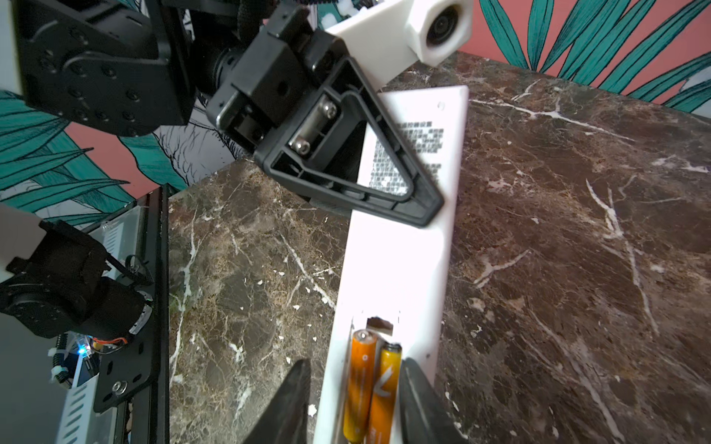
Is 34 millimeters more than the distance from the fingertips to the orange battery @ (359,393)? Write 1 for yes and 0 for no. 1
